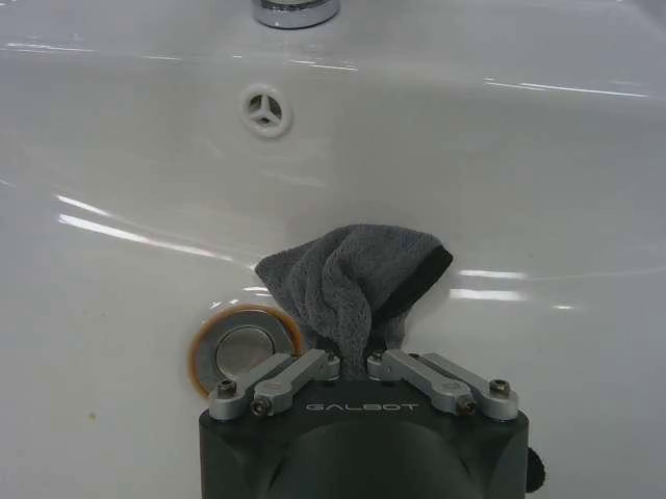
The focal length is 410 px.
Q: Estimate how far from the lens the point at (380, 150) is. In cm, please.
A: 22.1 cm.
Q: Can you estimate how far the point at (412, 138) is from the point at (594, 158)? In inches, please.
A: 3.5 in.
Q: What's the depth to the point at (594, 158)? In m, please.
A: 0.197 m.
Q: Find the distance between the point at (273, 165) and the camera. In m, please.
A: 0.243 m.
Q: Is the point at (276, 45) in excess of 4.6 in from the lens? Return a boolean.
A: True
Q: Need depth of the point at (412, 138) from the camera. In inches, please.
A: 8.4 in.
